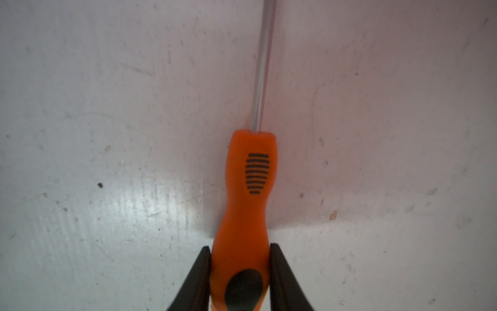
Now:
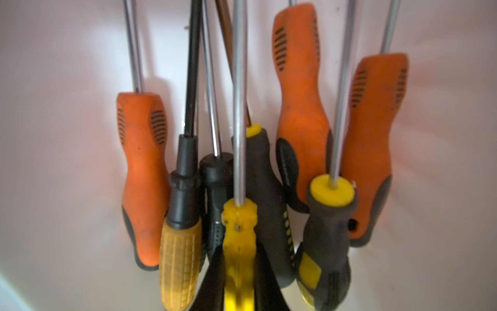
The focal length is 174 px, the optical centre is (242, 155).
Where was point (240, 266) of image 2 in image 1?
moved
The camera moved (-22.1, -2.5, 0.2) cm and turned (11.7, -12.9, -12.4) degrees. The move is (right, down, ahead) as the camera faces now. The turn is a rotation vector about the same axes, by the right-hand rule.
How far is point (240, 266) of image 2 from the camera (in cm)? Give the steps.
Same point in image 1: it moved, so can't triangulate
Depth by eye ~ 6.9 cm
